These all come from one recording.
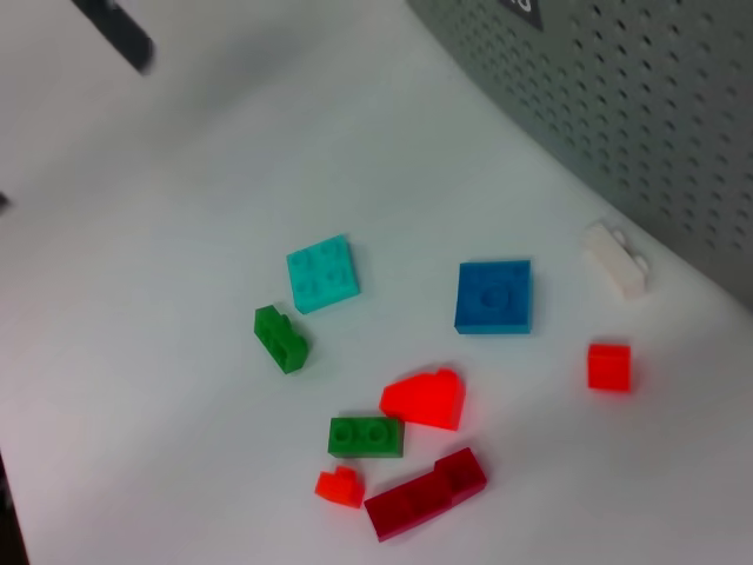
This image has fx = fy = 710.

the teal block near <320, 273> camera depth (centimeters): 35.2
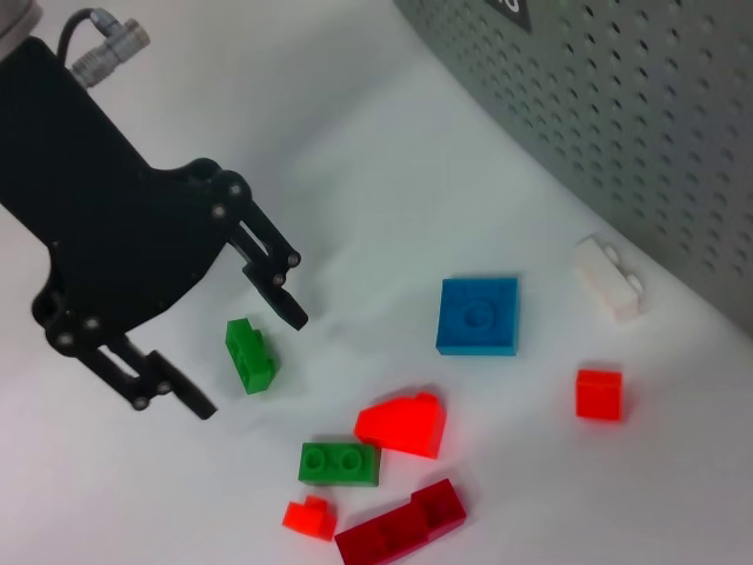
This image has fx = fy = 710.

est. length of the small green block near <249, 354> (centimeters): 3.5
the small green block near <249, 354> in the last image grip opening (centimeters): 1.6
